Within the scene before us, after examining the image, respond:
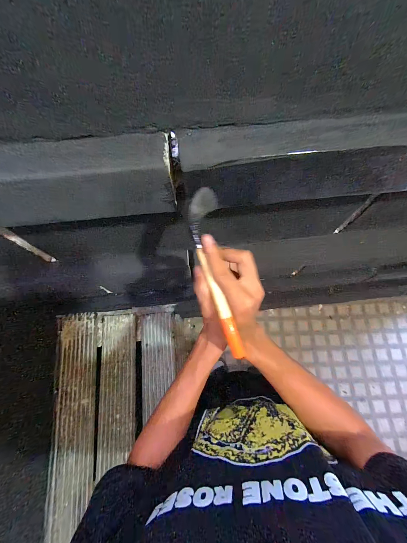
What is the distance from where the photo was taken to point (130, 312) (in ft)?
3.225

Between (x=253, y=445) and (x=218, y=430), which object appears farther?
(x=218, y=430)

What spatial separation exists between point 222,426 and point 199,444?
0.128ft

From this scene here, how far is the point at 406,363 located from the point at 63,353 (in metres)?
1.977

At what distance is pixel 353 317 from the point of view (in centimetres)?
54.1

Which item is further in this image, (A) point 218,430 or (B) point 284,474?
(A) point 218,430

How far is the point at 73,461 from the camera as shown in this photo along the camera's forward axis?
0.796 metres

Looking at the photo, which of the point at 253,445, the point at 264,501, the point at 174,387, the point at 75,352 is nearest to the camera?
the point at 264,501

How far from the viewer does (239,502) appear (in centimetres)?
20.1

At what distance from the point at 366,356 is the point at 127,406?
0.833 metres

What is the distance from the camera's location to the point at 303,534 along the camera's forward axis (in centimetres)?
17.7

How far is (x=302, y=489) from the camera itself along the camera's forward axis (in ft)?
0.651

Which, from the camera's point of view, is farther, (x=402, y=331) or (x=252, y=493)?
(x=402, y=331)

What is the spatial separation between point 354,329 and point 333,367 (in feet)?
0.355

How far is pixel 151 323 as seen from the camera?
964mm

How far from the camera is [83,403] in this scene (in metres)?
0.855

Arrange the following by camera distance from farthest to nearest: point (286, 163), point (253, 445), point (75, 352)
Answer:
point (75, 352) → point (286, 163) → point (253, 445)

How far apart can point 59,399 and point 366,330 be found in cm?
104.8

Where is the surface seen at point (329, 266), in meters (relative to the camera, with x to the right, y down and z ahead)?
(0.356, -0.013, 0.618)

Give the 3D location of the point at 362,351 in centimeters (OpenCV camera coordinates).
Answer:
(37.9, 19.2, 51.8)

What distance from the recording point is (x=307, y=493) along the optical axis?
7.65 inches

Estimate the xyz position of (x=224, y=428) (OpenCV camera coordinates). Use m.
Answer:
(0.030, 0.223, 0.312)

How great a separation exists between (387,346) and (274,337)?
274mm
